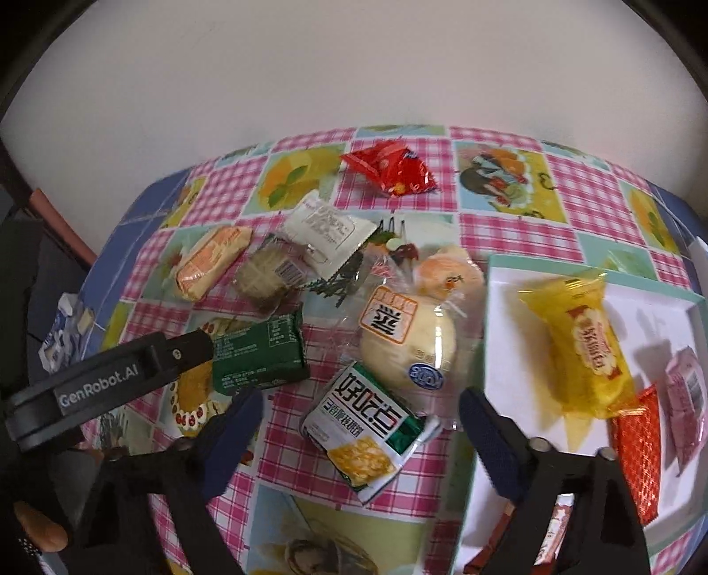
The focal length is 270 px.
[request] how far away is pixel (140, 219) from the camera in this shot
a) 39.5 cm
b) 83.0 cm
[reply] a
[request] pixel (476, 431) or pixel (428, 125) nearer to camera
a) pixel (428, 125)
b) pixel (476, 431)
[reply] b
[request] What's the depth of pixel (376, 496) in this frame?
a) 26.9 cm
b) 51.2 cm
c) 97.7 cm
d) 14.1 cm
[reply] d
[request] What's the length of the vector from pixel (140, 219) to pixel (526, 387)?
a) 119.8 cm
b) 65.0 cm
c) 407.0 cm
d) 220.8 cm
[reply] b
[request] Give the depth of pixel (149, 357) relative to the camera.
a) 14.6 cm
b) 7.5 cm
[reply] b
[request] How far off is pixel (290, 492) from pixel (428, 125)?
a) 42.0 cm
b) 82.2 cm
[reply] a
[request] Range to pixel (526, 387)?
a) 8.2 cm
b) 4.5 cm
c) 14.9 cm
[reply] c
